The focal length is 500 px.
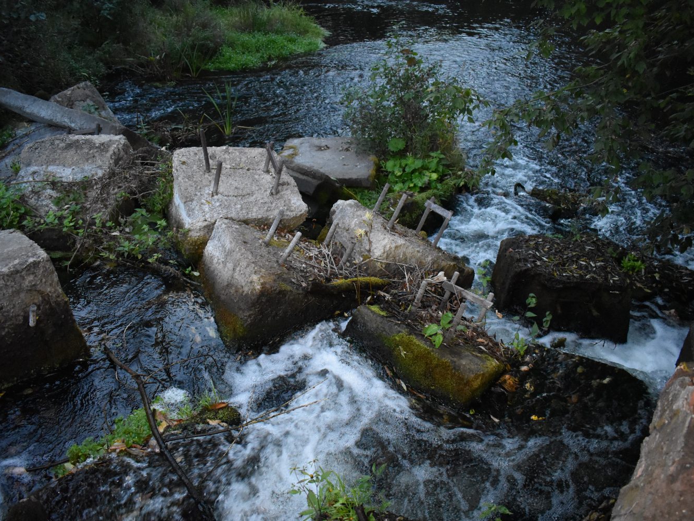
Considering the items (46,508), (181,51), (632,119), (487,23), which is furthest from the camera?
(487,23)

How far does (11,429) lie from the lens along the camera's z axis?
12.0 feet

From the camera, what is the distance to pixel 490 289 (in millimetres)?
5750

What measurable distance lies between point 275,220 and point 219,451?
2229mm

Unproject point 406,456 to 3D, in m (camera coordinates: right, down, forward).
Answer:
(0.43, 1.41, 3.63)

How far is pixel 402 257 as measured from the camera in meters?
5.07

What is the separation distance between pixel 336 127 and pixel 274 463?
22.2 feet

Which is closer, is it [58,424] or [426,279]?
[58,424]

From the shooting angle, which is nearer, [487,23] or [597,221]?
[597,221]

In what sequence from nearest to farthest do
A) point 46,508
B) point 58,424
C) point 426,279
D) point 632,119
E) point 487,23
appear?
1. point 46,508
2. point 58,424
3. point 426,279
4. point 632,119
5. point 487,23

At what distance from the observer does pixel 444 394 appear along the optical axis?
4.04 meters

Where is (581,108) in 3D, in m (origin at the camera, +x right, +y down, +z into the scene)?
(1.98, -1.28, 4.28)

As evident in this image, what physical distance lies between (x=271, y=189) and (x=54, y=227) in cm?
237

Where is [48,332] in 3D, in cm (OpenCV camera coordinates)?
(-243, 59, 403)

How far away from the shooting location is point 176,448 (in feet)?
11.5

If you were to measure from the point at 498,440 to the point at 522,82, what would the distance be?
29.8 ft

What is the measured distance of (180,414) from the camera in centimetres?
383

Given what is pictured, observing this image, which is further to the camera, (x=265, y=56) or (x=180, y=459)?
(x=265, y=56)

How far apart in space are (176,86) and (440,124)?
6.29 metres

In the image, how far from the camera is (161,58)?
1110 cm

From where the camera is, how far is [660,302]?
18.3 feet

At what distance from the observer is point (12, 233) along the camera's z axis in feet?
14.4

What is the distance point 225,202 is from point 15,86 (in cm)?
545
